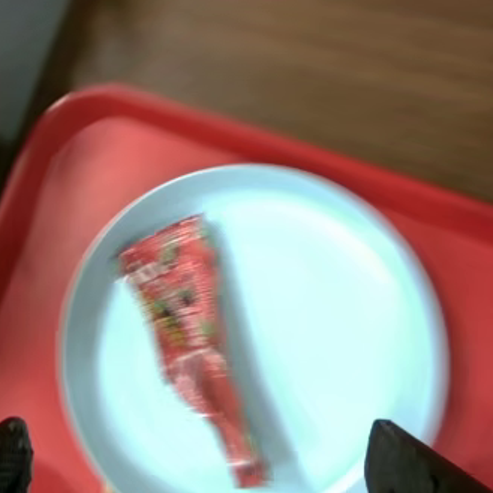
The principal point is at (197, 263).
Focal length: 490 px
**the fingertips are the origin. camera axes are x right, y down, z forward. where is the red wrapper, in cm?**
(-1.6, -3.5, 16.3)

